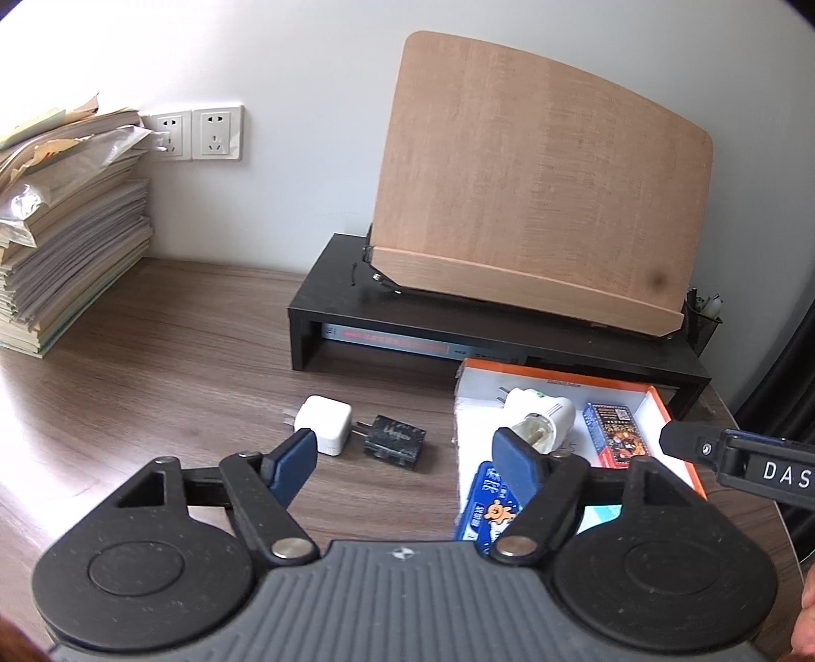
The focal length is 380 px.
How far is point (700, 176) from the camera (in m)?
0.318
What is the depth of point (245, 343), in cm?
40.2
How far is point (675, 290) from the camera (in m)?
0.374
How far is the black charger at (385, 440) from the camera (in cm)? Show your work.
Real size ≈ 3.5 cm
Opposite edges: (380, 458), (393, 419)
Size in the image = sqrt((393 - 380)^2 + (458 - 419)^2) = 41 px
Depth = focal length * real size / size in the image = 380 * 3.5 / 41 = 32.4 cm
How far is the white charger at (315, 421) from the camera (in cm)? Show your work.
Real size ≈ 4.7 cm
Opposite edges: (296, 415), (350, 433)
Size in the image = sqrt((350 - 296)^2 + (433 - 415)^2) = 57 px
Depth = focal length * real size / size in the image = 380 * 4.7 / 57 = 31.3 cm
